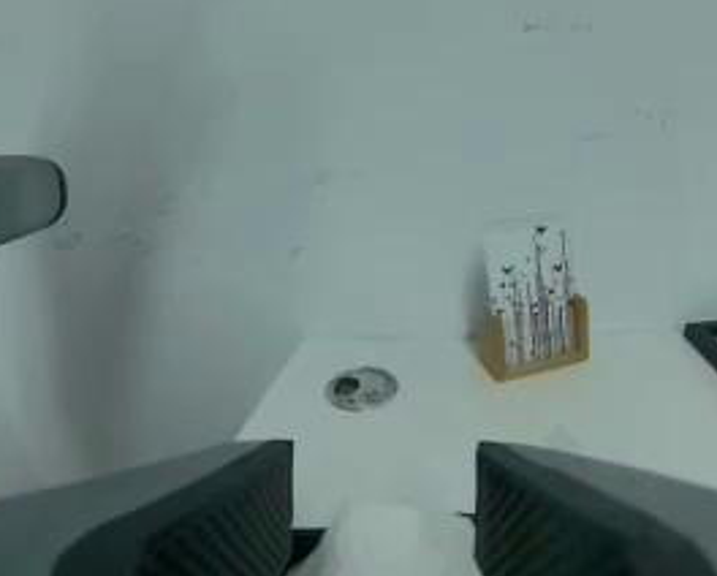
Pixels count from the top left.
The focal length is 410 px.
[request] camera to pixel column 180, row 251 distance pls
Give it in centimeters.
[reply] 46
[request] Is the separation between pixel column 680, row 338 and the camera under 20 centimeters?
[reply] No.
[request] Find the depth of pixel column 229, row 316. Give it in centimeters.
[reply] 48
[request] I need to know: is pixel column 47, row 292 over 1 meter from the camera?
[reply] No.
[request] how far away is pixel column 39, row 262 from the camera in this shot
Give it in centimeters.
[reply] 52
